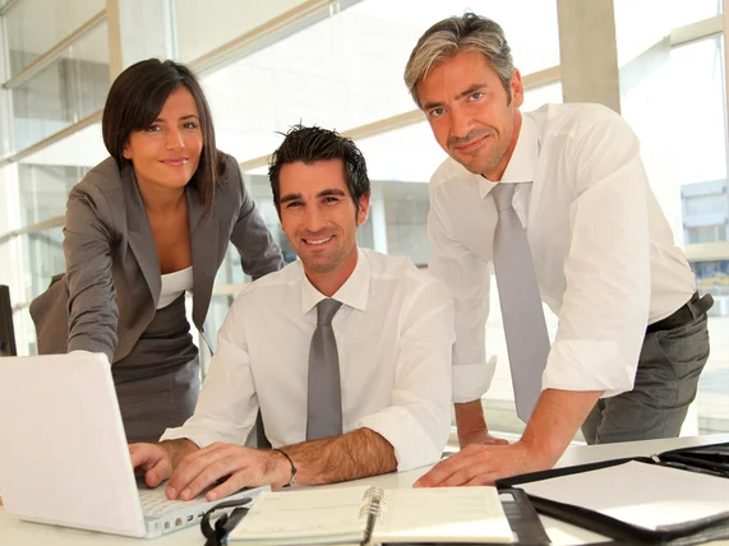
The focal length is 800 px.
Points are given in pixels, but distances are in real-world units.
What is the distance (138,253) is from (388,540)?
149cm

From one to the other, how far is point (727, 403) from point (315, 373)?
7.78 ft

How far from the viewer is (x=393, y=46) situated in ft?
14.7

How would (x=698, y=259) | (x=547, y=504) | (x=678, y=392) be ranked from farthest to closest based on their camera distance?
(x=698, y=259)
(x=678, y=392)
(x=547, y=504)

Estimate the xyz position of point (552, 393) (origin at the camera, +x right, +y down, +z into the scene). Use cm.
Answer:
(32, 20, 136)

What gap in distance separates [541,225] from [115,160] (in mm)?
1176

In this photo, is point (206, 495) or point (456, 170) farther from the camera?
point (456, 170)

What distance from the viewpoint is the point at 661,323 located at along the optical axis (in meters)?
1.87

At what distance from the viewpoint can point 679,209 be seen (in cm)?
324

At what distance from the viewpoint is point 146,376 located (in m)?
2.45

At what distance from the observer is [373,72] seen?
15.0 ft

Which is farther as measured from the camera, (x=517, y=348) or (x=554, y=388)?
(x=517, y=348)

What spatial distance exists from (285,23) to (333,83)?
1.88 ft

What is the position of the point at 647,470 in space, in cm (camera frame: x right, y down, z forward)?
(39, 27, 112)

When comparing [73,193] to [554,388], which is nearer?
[554,388]

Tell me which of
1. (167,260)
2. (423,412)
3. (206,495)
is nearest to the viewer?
(206,495)

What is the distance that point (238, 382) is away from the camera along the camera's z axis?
6.03 feet

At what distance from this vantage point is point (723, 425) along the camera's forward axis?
11.2ft

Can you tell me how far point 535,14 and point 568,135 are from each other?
7.38ft

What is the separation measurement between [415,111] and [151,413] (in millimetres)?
2367

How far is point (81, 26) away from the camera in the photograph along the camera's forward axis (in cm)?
747

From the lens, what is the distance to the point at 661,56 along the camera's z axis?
3.22 meters

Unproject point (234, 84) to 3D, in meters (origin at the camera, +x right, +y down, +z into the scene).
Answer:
(-0.92, -1.33, 5.68)
